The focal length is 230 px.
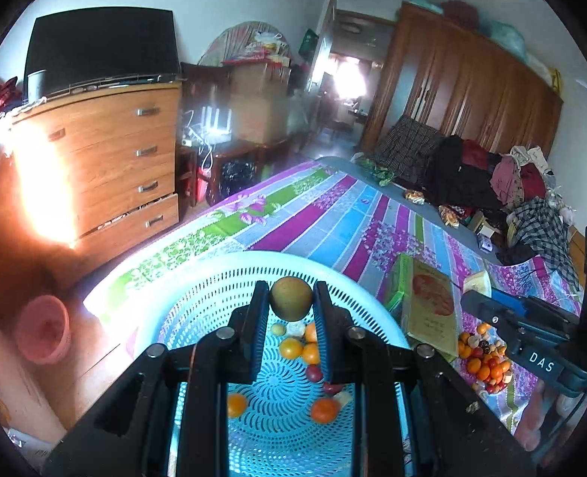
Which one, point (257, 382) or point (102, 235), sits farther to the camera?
point (102, 235)

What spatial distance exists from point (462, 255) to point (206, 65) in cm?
187.2

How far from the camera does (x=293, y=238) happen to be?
23.41 inches

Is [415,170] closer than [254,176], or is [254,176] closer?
[254,176]

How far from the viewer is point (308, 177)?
948 millimetres

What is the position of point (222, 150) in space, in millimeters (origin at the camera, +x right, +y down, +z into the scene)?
(-420, -527, 1255)

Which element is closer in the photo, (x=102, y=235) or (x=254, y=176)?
(x=102, y=235)

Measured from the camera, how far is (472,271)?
762 mm

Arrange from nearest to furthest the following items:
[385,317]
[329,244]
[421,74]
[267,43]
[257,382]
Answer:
[257,382] < [385,317] < [329,244] < [267,43] < [421,74]

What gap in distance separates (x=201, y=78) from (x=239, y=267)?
4.794 feet

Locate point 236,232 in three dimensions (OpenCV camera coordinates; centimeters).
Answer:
(-13.9, -1.5, 54.8)

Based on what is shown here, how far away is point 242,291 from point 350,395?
0.777 ft

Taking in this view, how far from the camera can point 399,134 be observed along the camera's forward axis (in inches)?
68.16

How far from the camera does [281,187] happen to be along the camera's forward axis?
31.34 inches

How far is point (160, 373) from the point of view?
0.179 ft

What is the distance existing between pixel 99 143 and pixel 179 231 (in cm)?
59.1

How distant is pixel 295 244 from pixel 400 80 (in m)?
1.997

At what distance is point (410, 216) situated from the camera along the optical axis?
0.968 m

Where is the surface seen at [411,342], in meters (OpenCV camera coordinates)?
(0.187, 0.164, 0.303)

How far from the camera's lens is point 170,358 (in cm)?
6.5

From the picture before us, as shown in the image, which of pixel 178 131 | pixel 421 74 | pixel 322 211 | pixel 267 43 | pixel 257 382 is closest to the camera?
pixel 257 382

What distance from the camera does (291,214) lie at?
0.683 meters

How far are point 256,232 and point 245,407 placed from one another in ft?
1.348
